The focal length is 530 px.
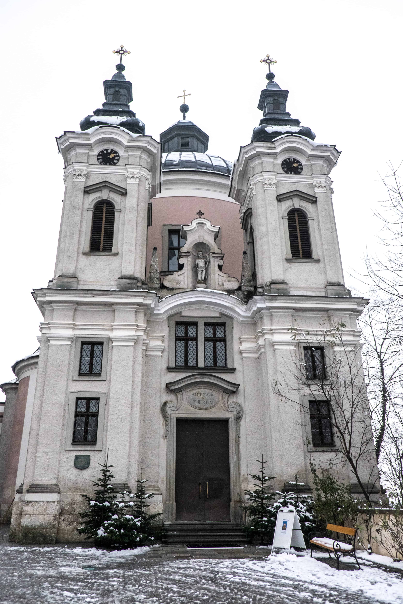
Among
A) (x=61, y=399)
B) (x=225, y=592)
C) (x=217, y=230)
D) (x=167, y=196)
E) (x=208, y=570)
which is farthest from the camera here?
(x=167, y=196)

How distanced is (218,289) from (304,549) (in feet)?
29.4

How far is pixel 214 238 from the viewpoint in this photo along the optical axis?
19.2 metres

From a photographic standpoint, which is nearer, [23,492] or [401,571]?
[401,571]

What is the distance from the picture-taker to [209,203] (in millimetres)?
24062

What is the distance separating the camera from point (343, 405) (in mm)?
15734

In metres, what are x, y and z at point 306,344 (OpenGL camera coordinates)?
(3.26, -1.32, -16.50)

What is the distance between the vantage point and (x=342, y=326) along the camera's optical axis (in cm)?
1532

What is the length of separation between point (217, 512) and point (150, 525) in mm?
2406

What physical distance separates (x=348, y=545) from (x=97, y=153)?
48.7 feet

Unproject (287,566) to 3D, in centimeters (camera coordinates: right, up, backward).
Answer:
(161, -495, -997)

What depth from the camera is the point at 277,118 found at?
74.4ft

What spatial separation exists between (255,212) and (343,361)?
616 cm

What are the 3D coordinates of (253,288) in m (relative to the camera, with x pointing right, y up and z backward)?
(1.78, 0.45, -18.41)

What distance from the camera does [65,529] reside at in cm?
1352

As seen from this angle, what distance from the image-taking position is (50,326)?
51.8 ft

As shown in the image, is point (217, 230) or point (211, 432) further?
point (217, 230)

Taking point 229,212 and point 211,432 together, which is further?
point 229,212

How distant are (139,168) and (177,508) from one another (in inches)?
444

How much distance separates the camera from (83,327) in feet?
52.5

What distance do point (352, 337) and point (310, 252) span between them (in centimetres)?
342

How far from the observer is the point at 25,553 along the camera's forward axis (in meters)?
11.6

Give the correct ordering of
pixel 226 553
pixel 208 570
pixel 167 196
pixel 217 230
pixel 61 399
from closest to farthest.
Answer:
pixel 208 570
pixel 226 553
pixel 61 399
pixel 217 230
pixel 167 196
